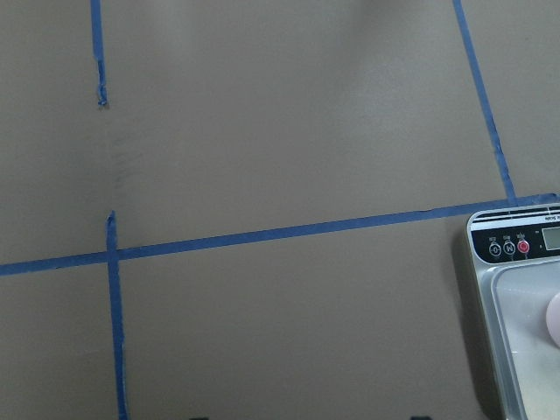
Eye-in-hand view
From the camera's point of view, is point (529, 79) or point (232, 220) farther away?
point (529, 79)
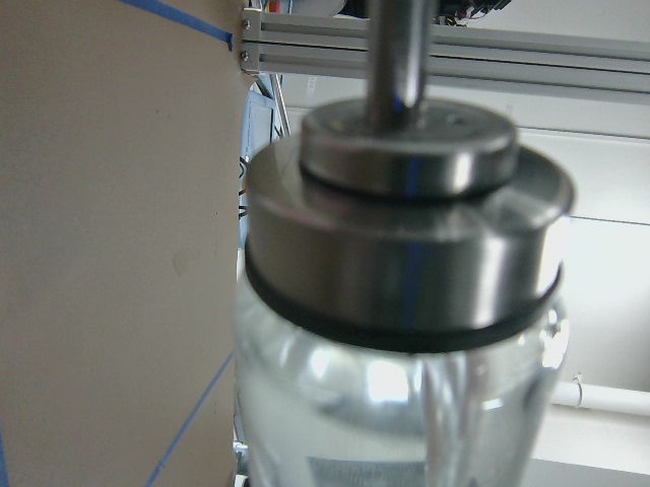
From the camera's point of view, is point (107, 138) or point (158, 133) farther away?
point (158, 133)
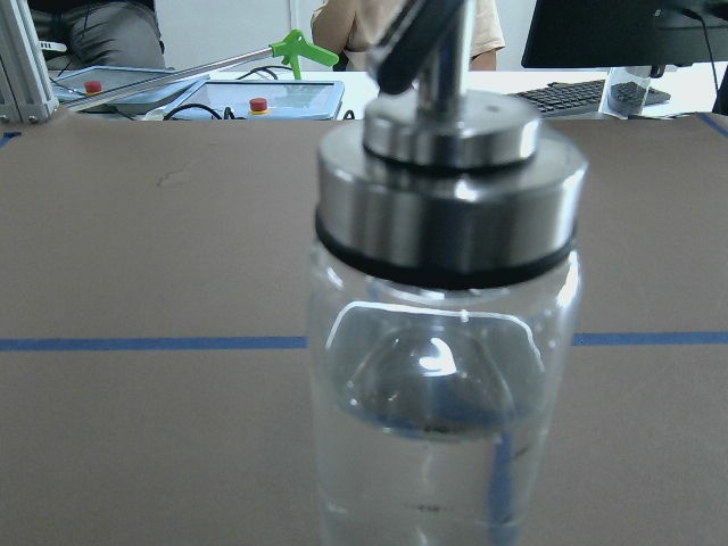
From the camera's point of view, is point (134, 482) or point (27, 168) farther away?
point (27, 168)
